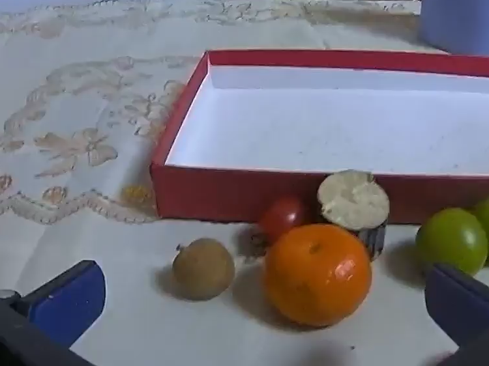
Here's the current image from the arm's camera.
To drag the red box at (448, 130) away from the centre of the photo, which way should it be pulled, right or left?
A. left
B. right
B
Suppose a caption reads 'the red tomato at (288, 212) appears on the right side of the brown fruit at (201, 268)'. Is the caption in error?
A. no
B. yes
A
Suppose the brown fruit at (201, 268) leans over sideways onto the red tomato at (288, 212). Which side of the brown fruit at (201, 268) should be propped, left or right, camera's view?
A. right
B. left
A
